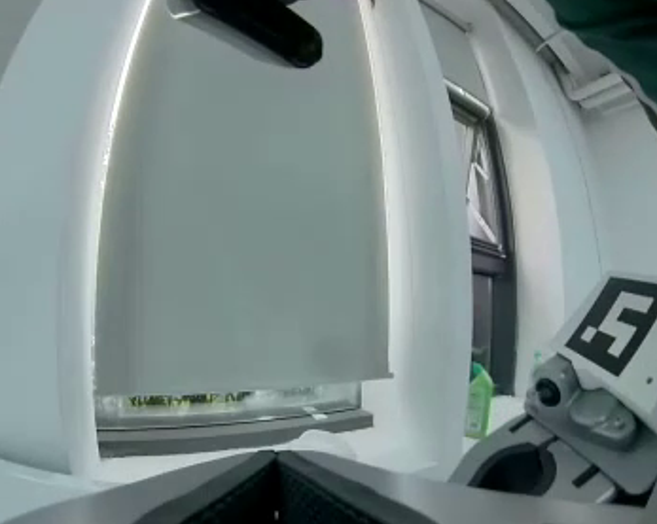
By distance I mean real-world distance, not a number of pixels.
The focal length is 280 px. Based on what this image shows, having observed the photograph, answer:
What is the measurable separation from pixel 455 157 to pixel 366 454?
835 mm

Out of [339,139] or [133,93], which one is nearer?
[133,93]

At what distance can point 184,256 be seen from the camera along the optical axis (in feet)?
1.90

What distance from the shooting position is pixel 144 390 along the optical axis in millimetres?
477

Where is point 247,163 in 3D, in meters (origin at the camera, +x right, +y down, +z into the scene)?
(-0.195, -0.251, 0.690)

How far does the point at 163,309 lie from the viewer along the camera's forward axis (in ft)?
1.75

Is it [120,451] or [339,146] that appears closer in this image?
[120,451]

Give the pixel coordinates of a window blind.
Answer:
[243, 209]

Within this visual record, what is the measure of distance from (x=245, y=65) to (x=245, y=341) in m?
0.76

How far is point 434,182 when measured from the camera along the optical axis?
76.1cm

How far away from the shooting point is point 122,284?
19.86 inches

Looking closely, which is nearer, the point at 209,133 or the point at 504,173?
the point at 209,133

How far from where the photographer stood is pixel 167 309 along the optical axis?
1.766ft

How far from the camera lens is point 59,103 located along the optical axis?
1.183 feet

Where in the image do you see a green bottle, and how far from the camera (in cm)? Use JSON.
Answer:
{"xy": [481, 398], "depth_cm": 76.9}

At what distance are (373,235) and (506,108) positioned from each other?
1.24 metres

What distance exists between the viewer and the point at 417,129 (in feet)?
2.68

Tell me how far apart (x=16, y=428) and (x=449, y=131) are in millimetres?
1173

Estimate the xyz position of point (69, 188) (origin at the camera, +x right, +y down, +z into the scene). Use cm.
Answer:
(-41.8, -14.5, 35.9)
